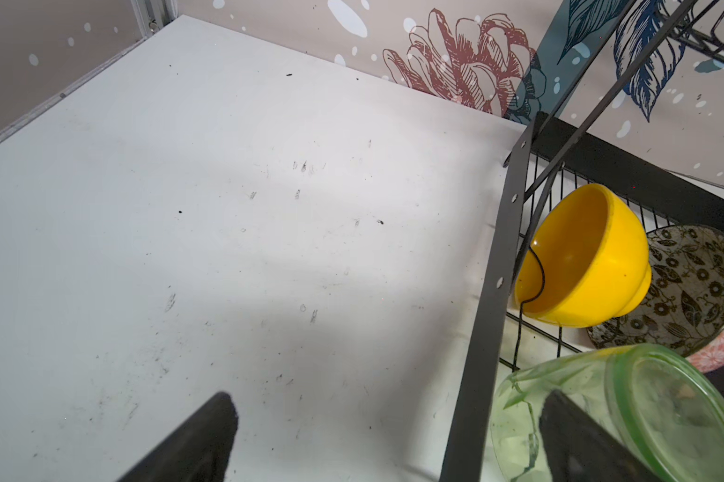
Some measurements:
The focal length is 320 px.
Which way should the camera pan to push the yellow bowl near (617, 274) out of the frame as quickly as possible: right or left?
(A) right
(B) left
B
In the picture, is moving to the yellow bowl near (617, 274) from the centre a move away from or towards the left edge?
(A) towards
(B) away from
B
